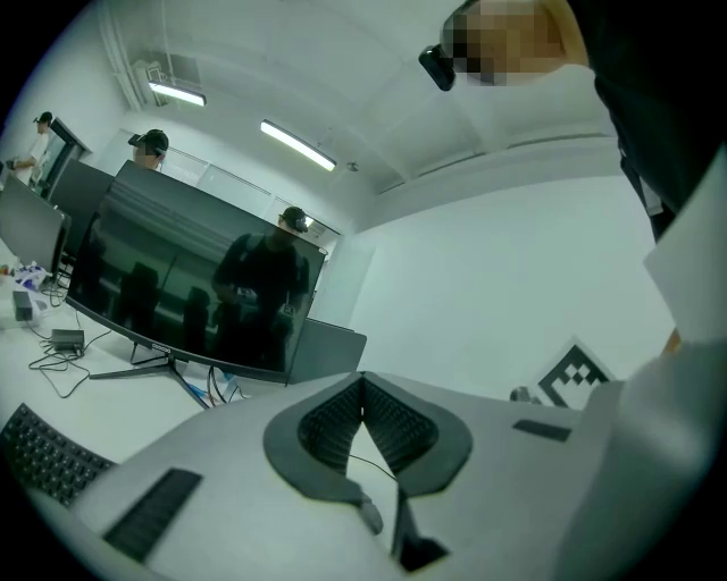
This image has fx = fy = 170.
est. distance the surface at (373,353) to the surface at (393,281): 0.83 m.
the surface at (469,359) camera range: 1.06 m.
depth order the surface at (393,281) vs the surface at (300,178) - farther: The surface at (300,178).
the surface at (389,313) observed depth: 1.83 m.
the surface at (373,353) z-depth: 1.80 m.
the surface at (300,178) distance from the surface at (469,359): 3.41 m.
the surface at (376,331) distance from viewpoint: 1.88 m.
